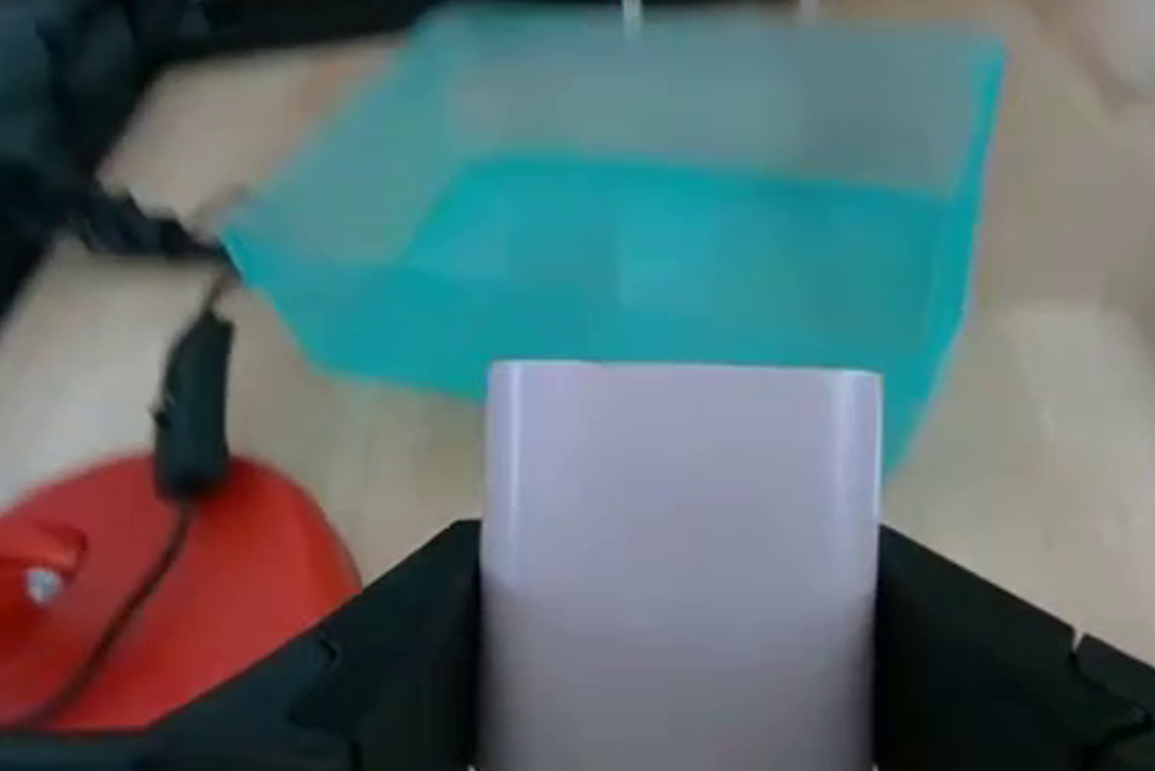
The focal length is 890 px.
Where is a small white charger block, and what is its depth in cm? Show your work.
Location: (679, 513)
Edge pixels: (484, 578), (873, 591)
Apparent span = √((873 - 484)² + (591 - 578)²) = 389 px
Actual span ≈ 3.8 cm
Depth = focal length · actual span / apparent span = 890 · 3.8 / 389 = 8.7 cm
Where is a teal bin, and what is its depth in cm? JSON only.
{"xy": [674, 192], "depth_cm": 40.7}
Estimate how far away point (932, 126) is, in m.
0.364
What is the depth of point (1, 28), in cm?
289.9
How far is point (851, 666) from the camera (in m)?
0.082
